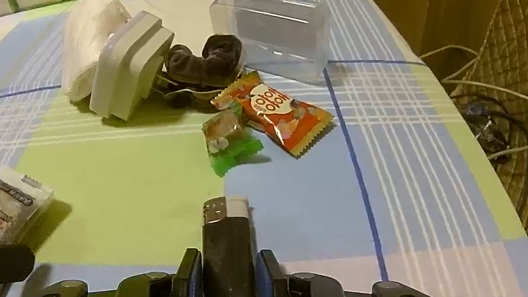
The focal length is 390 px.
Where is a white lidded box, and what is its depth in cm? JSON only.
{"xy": [125, 67], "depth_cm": 22.9}
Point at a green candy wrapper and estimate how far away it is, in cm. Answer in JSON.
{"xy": [229, 139], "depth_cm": 22.1}
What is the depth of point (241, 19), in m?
0.274
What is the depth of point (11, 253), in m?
0.159
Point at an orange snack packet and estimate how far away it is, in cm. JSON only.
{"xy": [275, 112], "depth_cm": 23.5}
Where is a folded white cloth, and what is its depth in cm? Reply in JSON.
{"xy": [85, 50], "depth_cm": 24.8}
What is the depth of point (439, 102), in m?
0.254
